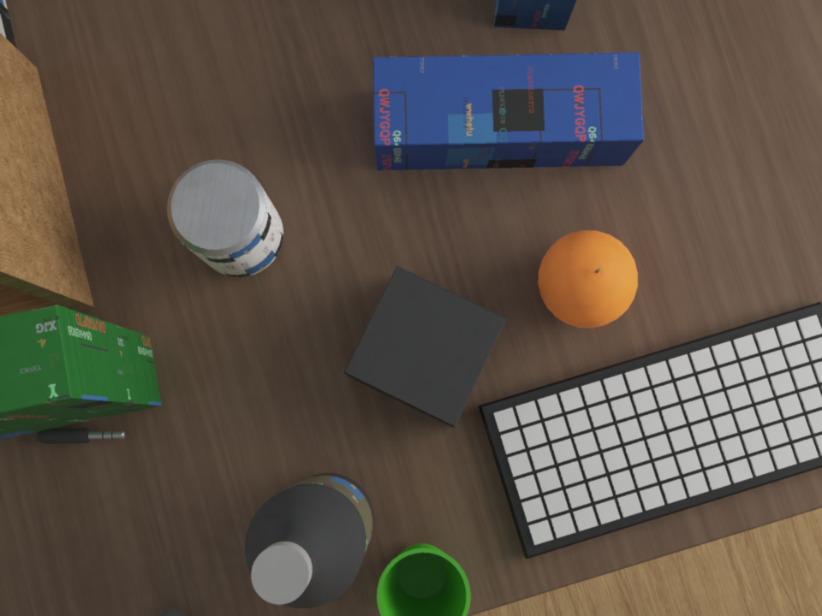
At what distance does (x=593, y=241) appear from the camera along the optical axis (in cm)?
76.0

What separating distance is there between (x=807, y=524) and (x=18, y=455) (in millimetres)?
1117

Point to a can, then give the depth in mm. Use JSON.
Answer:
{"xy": [225, 217], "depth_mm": 718}

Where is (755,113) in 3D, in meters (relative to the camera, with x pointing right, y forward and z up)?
(0.301, 0.842, 0.170)

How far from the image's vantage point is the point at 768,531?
4.651 ft

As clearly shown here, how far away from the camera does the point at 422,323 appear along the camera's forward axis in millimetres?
754

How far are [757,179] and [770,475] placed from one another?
0.25m

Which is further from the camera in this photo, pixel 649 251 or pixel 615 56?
pixel 649 251

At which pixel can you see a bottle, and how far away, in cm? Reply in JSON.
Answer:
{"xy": [309, 541], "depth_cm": 54.9}

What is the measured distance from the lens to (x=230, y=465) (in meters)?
0.80

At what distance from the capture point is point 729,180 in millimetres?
835

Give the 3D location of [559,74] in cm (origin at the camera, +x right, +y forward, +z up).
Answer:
(11.8, 76.7, 18.6)

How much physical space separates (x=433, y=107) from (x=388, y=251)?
0.434 feet

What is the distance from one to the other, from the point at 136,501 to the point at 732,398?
0.50 meters

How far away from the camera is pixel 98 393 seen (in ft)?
2.12

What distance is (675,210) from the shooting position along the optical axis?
83.1 centimetres

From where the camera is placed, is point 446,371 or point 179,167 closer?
point 446,371

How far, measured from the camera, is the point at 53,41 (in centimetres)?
84.9

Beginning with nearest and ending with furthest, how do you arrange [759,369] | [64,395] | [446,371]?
1. [64,395]
2. [446,371]
3. [759,369]
